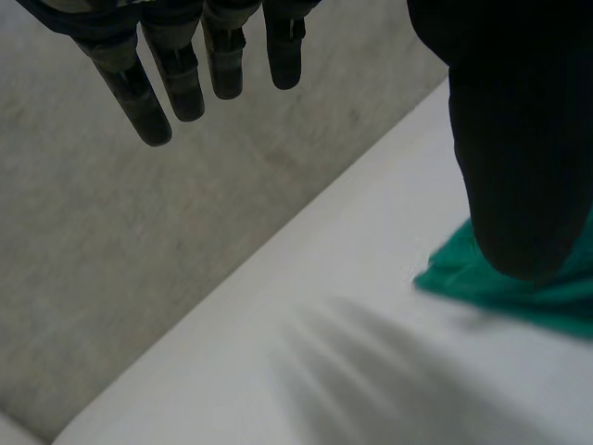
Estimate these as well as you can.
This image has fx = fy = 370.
the point at column 112, row 127 observed depth: 57.4 cm
the point at column 95, row 221 depth: 57.5 cm
the point at column 319, row 244 depth (from camera): 50.9 cm
direct distance the point at column 250, row 48–the point at column 74, row 256: 45.7 cm
the point at column 334, row 52 depth value: 70.1 cm
true distance the point at column 112, row 127 to the point at column 334, row 52: 42.7 cm
